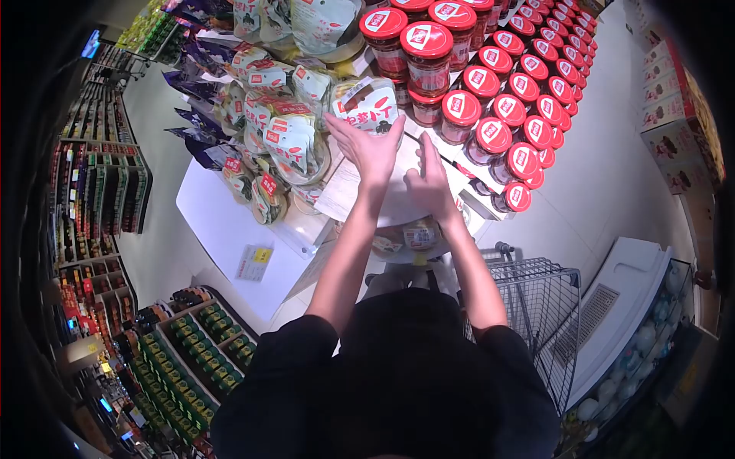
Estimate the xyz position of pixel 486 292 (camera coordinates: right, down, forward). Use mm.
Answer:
(195, 92, 366)

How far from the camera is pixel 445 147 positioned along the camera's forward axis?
446 millimetres

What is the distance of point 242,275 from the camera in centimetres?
72.7

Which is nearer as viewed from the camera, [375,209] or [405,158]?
[375,209]

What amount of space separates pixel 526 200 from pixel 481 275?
221mm

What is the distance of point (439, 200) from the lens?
1.227ft

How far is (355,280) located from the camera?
0.391 m

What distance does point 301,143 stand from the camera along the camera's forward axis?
374 millimetres

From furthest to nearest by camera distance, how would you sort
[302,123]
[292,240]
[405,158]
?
[292,240]
[405,158]
[302,123]

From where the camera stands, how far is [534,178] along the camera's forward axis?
426 mm

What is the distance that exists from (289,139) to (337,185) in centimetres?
16.3

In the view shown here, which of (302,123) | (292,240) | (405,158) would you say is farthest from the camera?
(292,240)

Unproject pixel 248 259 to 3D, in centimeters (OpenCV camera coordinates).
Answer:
(-41.8, 7.0, 71.6)

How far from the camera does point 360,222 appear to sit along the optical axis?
1.212ft

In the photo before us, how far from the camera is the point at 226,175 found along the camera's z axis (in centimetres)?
58.4

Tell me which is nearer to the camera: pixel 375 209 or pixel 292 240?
pixel 375 209

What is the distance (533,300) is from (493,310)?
69.3 centimetres

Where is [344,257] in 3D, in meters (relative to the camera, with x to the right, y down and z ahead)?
(-0.045, 0.030, 0.371)

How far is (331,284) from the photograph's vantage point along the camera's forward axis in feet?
1.215

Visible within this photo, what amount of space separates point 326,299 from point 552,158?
1.859ft

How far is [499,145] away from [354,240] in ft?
0.946

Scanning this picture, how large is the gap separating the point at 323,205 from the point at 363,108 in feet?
0.794

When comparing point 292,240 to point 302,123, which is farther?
point 292,240
